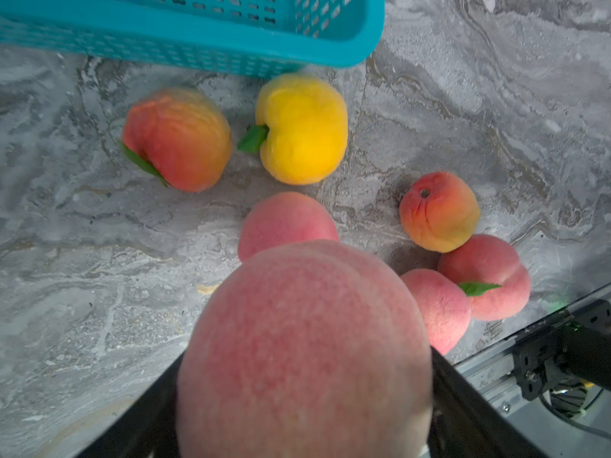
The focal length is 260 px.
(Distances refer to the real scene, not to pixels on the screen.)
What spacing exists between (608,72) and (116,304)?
70.2 cm

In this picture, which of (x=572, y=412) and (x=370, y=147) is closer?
(x=370, y=147)

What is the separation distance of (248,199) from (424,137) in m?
0.207

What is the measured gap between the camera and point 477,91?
302 millimetres

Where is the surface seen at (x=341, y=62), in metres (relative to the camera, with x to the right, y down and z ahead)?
(0.021, -0.090, 0.143)

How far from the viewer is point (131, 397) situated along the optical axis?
0.719 feet

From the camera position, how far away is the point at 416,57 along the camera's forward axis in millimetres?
274

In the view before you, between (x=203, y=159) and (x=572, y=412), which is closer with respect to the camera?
(x=203, y=159)

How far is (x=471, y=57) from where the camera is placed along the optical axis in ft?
0.971

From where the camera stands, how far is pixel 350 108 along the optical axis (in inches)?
10.10

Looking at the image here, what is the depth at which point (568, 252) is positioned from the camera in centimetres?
36.2

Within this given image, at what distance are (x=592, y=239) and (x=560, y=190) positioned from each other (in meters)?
0.099

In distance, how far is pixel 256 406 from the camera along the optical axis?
0.058m

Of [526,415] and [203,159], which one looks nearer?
[203,159]

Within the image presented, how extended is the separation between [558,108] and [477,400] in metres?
0.462

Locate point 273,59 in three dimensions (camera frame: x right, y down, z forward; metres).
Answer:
(-0.018, -0.088, 0.138)

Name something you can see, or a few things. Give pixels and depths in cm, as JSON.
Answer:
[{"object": "orange-red peach", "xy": [176, 139], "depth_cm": 15.7}]

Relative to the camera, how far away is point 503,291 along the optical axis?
230 mm
